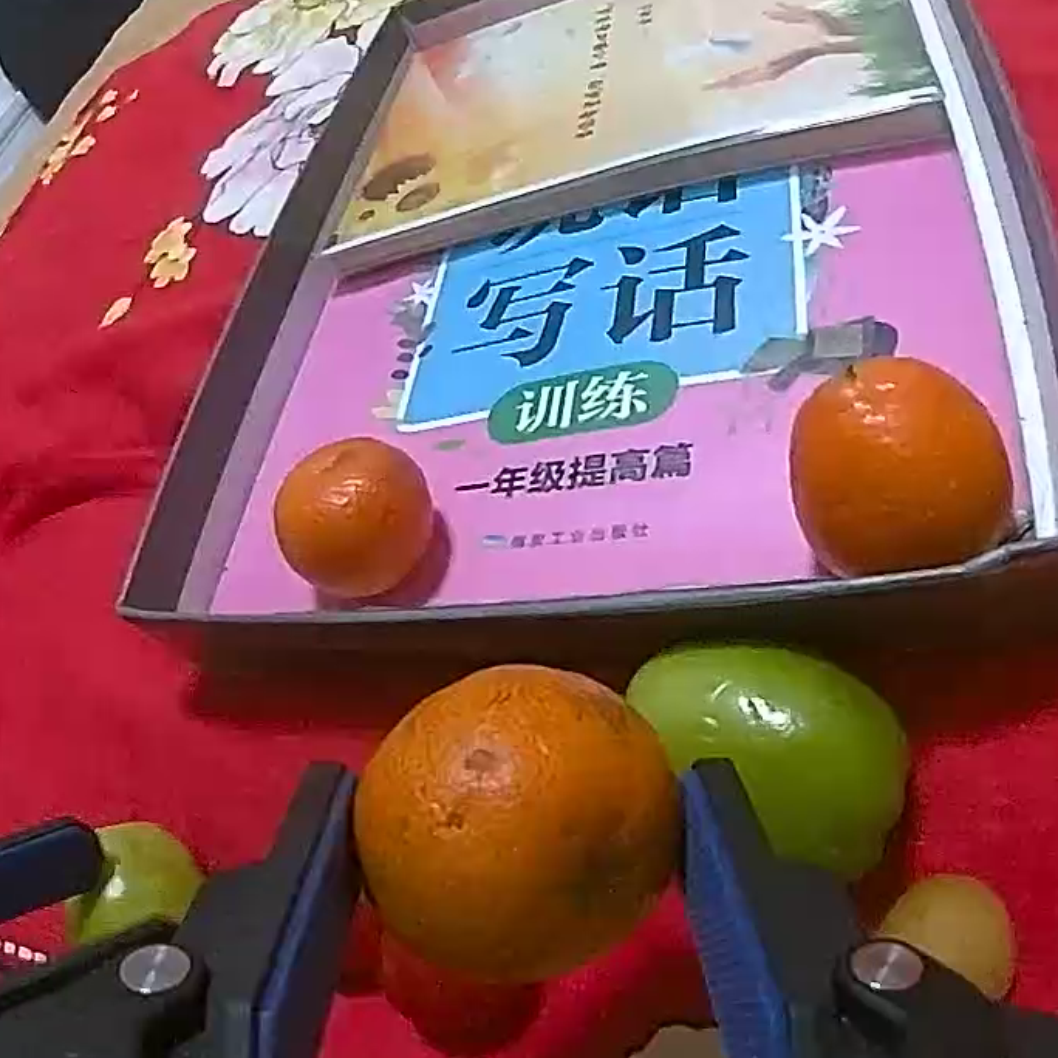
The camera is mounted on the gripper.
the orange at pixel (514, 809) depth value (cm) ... 10.2
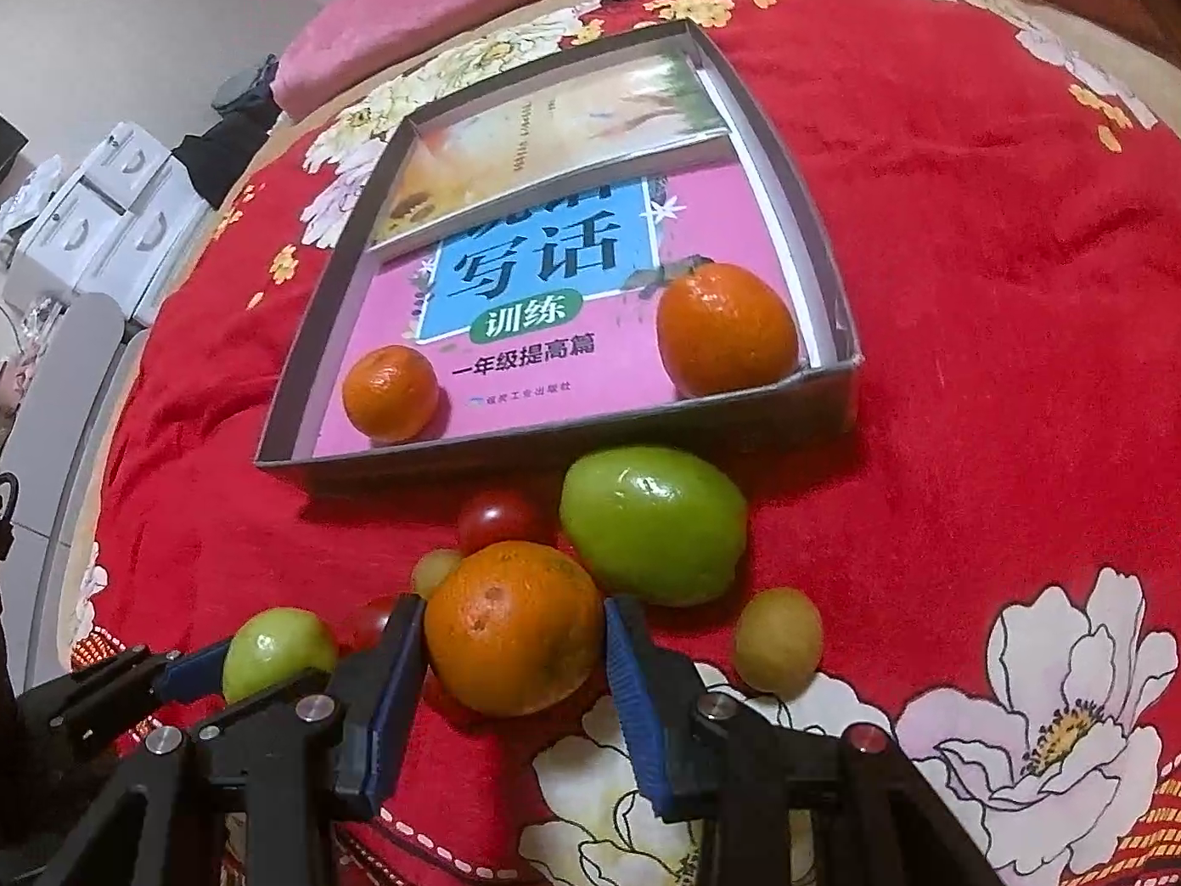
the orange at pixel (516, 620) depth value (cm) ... 10.2
